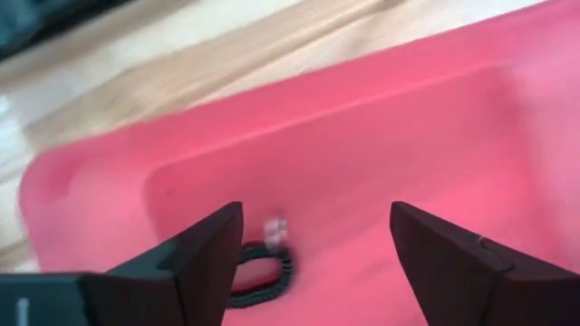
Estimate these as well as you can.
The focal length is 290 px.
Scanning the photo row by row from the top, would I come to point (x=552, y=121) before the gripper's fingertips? yes
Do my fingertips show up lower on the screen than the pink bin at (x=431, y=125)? yes
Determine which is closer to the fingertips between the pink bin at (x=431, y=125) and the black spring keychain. the black spring keychain
